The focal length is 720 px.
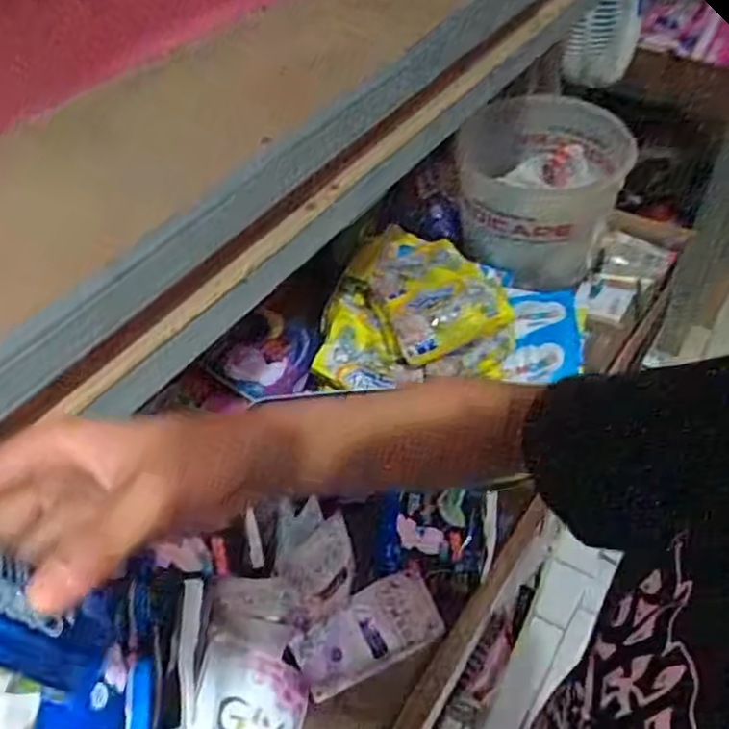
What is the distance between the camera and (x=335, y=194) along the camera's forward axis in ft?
1.939

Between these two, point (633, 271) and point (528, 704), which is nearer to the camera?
point (633, 271)

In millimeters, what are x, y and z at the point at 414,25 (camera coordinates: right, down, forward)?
(78, -523, 1112)

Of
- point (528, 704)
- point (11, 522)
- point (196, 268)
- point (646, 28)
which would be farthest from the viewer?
point (646, 28)

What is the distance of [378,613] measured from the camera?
29.53 inches

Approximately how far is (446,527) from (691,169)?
5.368ft

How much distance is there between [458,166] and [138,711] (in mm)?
883

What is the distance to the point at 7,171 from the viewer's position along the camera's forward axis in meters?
0.546

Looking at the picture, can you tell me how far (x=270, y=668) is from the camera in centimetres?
70.6

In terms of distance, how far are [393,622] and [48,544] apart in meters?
0.496

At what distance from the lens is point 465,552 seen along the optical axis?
30.16 inches

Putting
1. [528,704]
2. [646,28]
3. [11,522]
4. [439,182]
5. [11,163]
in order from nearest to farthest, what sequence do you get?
1. [11,522]
2. [11,163]
3. [439,182]
4. [528,704]
5. [646,28]

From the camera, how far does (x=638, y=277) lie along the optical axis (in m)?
1.191

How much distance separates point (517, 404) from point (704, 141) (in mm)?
1806

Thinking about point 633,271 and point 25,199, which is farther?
point 633,271

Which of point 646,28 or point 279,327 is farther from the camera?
point 646,28

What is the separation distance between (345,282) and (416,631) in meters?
0.514

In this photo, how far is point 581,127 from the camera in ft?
3.804

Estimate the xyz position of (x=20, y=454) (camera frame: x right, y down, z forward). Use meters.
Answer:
(-0.146, 0.038, 0.306)

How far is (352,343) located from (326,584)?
0.303m

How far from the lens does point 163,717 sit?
58.4 centimetres

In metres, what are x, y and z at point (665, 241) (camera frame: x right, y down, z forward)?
(0.517, -0.211, 1.241)

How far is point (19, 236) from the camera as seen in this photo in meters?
0.591
